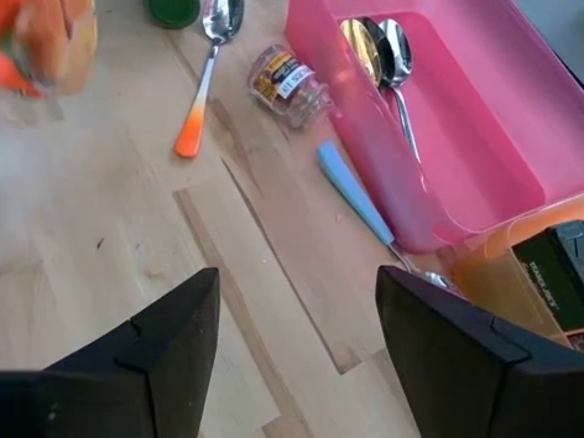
Tearing strips off a print of this image starting at its top, which of the packet near column 27, row 36 or the blue-handled utensil near column 352, row 197 is torn away first?
the packet
If a second camera were placed far out along the first camera's view direction, facing back at it, which object would it see as closer, the packet near column 27, row 36 or the blue-handled utensil near column 352, row 197?
the blue-handled utensil
To push the packet near column 27, row 36 toward the blue-handled utensil near column 352, row 197, should I put my hand on the right or left side of the packet near column 27, row 36, as seen from the camera?
left
Which would survive longer if the image were gradually cropped from the left: the packet near column 27, row 36 or the blue-handled utensil near column 352, row 197?
the blue-handled utensil
